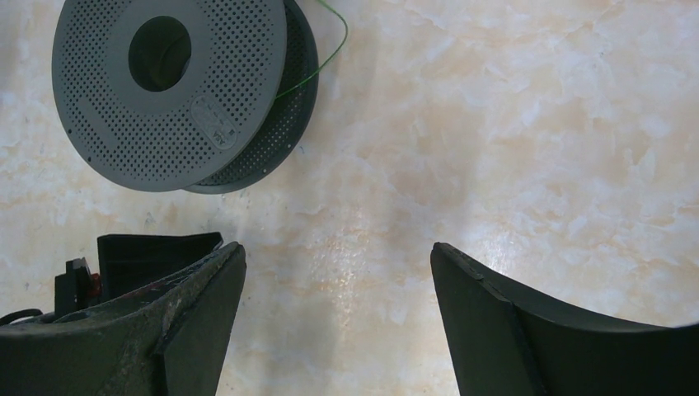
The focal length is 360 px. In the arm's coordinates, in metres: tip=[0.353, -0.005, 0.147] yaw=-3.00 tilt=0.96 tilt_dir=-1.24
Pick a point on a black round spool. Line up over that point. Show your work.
Black round spool: at (168, 68)
Going straight down, the gripper lands at: (385, 237)
Gap right in the picture ≈ -0.177 m
Gap up in the picture ≈ 0.139 m
Picture right, in the arm's axes = (cos(yaw), sin(yaw)) = (cos(-3.00), sin(-3.00)) = (-0.990, -0.141)
Picture up, in the arm's axes = (-sin(yaw), cos(yaw)) = (0.141, -0.990)
Move = gap right · picture right + gap up · picture up = -0.177 · (-0.990, -0.141) + 0.139 · (0.141, -0.990) = (0.195, -0.113) m
Target = tip + move = (0.353, -0.005) + (0.195, -0.113) = (0.548, -0.118) m
Length of the move = √(0.195² + (-0.113)²) = 0.225 m
Lined up before moving (within 0.02 m)? 0.225 ≥ 0.02, so no
